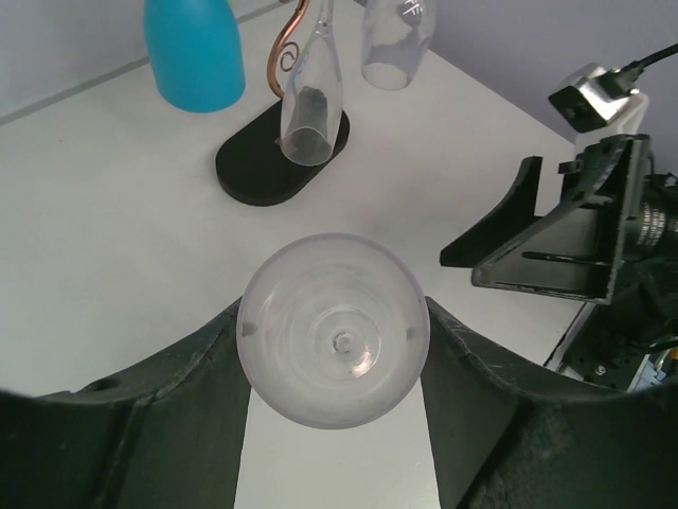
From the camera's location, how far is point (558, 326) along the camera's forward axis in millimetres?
498

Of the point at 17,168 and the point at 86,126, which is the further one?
the point at 86,126

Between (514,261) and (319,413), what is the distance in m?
0.190

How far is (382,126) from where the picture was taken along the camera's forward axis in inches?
25.03

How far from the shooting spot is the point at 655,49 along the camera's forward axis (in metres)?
0.575

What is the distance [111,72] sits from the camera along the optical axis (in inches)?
25.05

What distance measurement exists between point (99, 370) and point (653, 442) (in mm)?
469

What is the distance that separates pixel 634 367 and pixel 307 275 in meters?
0.511

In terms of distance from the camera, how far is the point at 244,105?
62.1 cm

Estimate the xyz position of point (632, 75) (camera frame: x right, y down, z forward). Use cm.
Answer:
(19.5, -12.0, 27.3)

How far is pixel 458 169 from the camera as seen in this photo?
1.999ft

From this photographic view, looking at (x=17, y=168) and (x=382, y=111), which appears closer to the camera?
(x=17, y=168)

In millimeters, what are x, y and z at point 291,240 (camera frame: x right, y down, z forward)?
(-62, -19, 513)

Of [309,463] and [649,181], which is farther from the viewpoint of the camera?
[309,463]

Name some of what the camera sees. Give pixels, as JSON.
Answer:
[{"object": "wine glass", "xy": [334, 330]}]

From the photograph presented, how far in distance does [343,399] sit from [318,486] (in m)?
0.326

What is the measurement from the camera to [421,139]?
631 mm

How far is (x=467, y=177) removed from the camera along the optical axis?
604 millimetres
